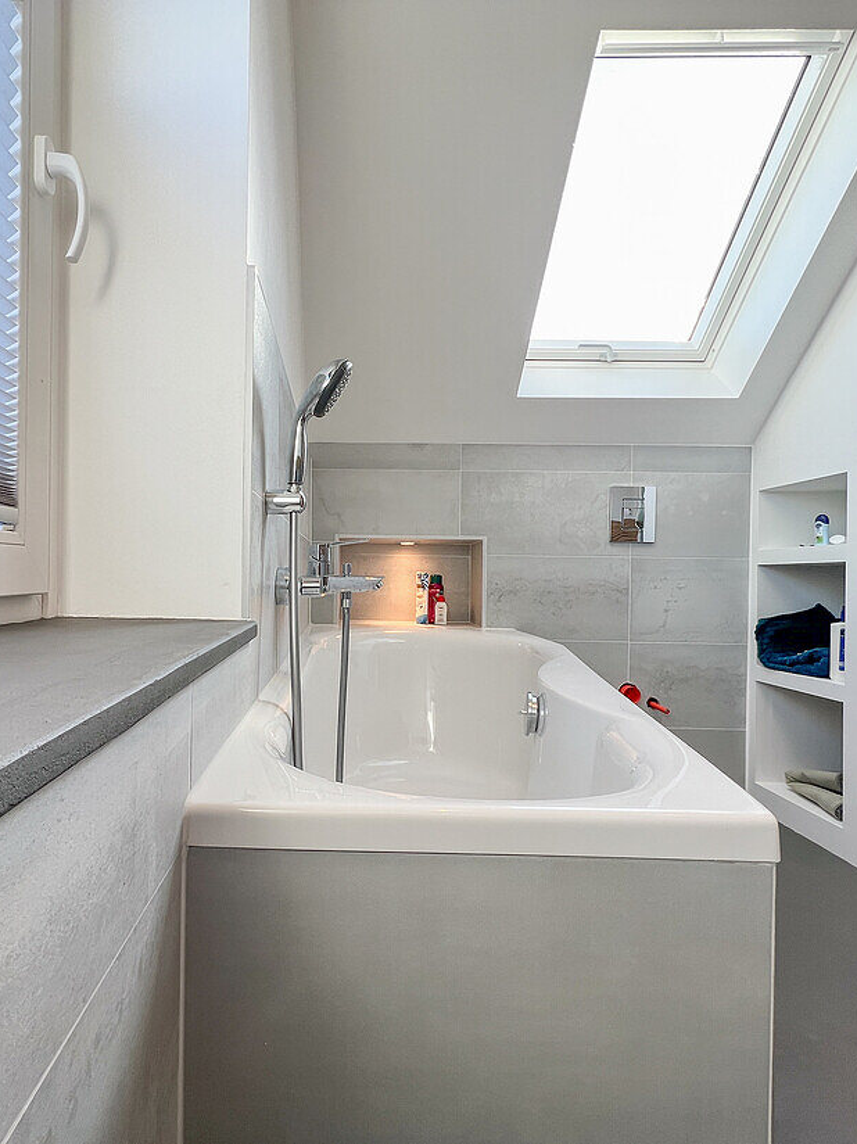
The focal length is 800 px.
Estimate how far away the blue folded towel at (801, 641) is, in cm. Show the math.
Endpoints: (754, 639), (830, 639)
Physical size ≈ 25.1 cm
Size in the image = 830 − 754 = 76 px
Distance = focal length × physical size / size in the image = 800 × 25.1 / 76 = 264.2 cm
